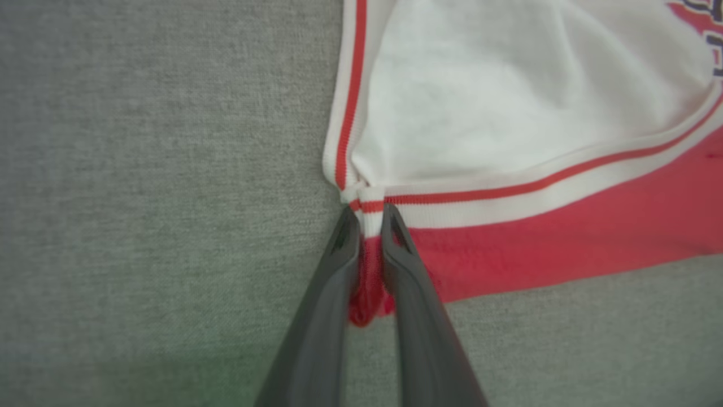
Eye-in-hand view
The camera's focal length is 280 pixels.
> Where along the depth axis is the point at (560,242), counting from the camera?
102 mm
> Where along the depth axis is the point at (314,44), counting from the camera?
88 mm
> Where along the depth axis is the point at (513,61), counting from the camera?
96 mm
